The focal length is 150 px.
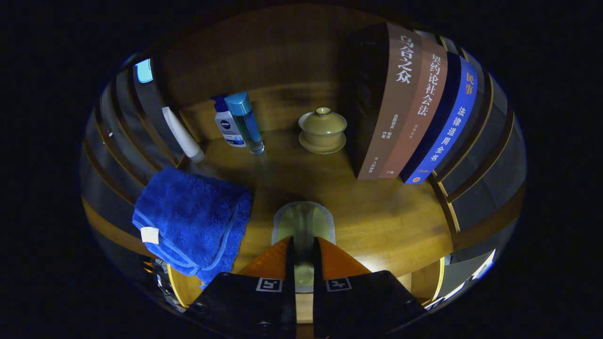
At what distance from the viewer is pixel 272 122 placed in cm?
31.1

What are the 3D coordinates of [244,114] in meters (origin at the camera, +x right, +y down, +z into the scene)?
(-0.092, -0.107, 0.205)

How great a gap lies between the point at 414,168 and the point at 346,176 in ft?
0.372

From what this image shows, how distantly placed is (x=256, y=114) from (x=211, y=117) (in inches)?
4.34

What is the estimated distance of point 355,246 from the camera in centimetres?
17.5

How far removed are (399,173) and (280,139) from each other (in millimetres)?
248

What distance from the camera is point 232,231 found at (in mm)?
179

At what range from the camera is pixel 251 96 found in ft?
0.820

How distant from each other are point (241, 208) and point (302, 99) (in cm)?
24.7

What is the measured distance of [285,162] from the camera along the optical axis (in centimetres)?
27.5

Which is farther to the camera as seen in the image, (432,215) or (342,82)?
(342,82)

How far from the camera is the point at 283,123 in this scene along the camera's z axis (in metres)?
0.316

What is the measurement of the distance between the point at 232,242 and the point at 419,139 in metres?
0.288

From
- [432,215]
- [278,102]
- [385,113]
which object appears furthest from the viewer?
[278,102]

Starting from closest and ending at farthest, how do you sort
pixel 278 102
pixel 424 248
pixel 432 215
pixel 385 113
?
pixel 385 113
pixel 424 248
pixel 432 215
pixel 278 102

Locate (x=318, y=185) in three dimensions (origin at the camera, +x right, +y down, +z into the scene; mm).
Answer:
(21, 18, 240)

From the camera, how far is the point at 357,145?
8.69 inches

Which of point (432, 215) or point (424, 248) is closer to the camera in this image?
point (424, 248)

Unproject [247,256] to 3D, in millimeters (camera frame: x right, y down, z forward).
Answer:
(-79, 127, 172)

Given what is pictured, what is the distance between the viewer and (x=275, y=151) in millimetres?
294

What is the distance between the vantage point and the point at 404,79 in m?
0.088

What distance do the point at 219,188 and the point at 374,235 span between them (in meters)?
0.219

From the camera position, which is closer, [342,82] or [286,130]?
[342,82]
